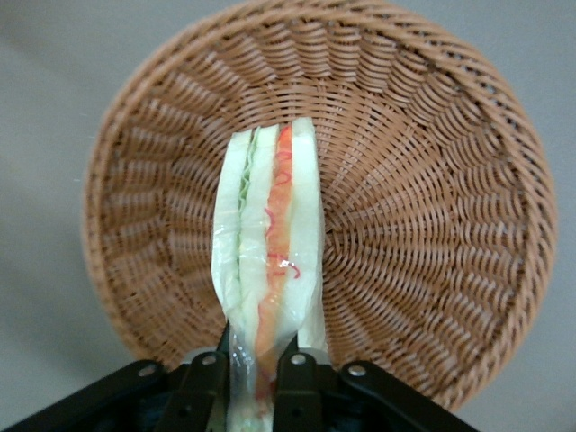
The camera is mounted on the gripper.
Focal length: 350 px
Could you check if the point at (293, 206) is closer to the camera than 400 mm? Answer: Yes.
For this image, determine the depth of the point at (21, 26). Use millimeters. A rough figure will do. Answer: Approx. 260 mm.
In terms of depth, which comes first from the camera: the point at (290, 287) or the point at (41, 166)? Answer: The point at (290, 287).
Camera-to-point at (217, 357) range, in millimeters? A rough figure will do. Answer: Approx. 118 mm.
